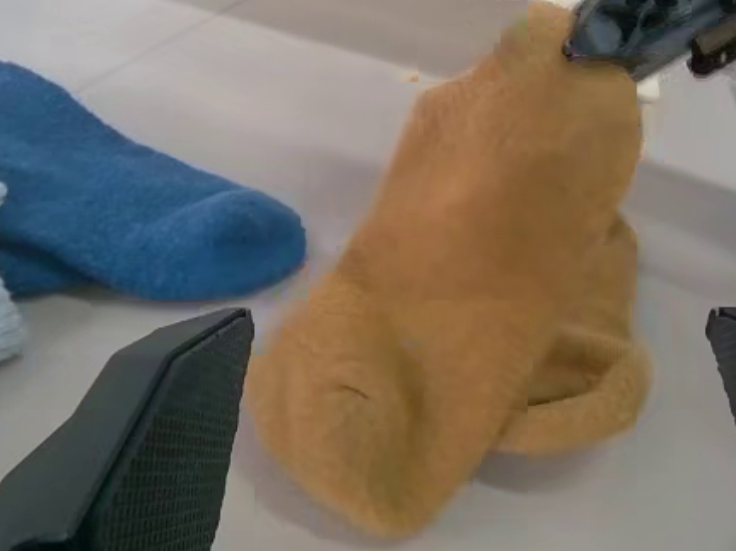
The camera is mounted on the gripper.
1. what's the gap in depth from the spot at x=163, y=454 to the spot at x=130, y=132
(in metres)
0.247
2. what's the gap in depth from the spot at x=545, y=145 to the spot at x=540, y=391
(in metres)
0.031
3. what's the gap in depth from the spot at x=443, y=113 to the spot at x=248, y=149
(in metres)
0.123
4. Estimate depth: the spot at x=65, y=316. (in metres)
0.223
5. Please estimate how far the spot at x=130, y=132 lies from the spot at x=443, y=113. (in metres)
0.180
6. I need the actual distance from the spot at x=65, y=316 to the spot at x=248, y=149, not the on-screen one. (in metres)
0.129
